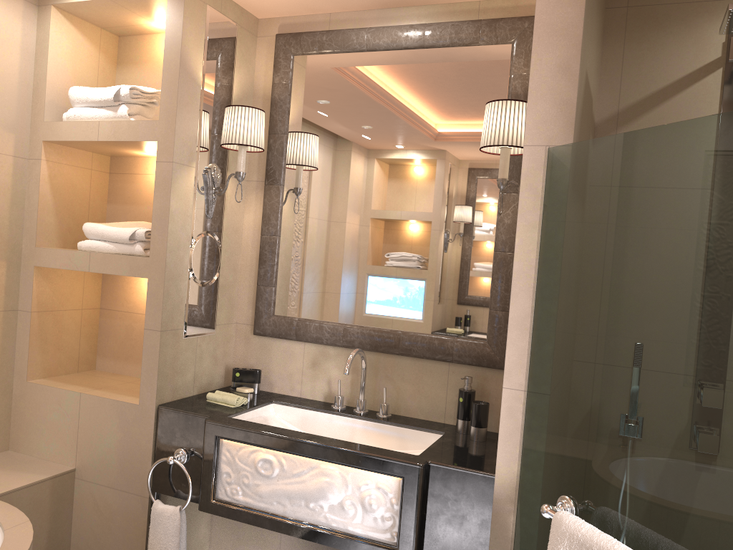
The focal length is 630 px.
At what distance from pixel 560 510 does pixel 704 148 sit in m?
3.09

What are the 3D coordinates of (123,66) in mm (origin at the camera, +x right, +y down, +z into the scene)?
(-1134, -971, 2963)

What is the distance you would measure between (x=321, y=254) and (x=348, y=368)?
546 mm

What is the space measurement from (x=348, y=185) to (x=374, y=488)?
121 cm

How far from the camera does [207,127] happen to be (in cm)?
255

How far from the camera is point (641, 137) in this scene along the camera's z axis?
3.87 meters

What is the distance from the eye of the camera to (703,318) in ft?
11.7

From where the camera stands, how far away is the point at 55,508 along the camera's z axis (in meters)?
2.49

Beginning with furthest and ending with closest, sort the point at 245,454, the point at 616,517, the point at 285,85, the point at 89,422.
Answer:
the point at 616,517
the point at 285,85
the point at 89,422
the point at 245,454

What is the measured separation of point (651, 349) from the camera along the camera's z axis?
3.56 metres

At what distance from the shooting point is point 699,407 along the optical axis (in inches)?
135

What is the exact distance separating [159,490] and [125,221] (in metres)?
1.24

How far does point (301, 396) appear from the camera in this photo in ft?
8.97

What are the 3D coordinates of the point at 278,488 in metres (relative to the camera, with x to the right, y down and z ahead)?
(-0.30, 0.73, 2.18)

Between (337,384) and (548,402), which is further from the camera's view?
(548,402)

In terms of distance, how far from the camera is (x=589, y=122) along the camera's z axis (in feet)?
6.64

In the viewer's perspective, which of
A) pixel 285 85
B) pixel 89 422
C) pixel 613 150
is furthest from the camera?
pixel 613 150

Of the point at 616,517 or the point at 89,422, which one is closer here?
the point at 89,422

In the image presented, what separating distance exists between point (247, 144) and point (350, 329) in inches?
33.3

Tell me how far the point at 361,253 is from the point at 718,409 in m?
2.24

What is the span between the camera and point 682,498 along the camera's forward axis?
3.28 m

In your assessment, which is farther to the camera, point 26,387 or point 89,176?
point 89,176

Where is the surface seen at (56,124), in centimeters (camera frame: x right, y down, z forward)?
(-128, -62, 262)
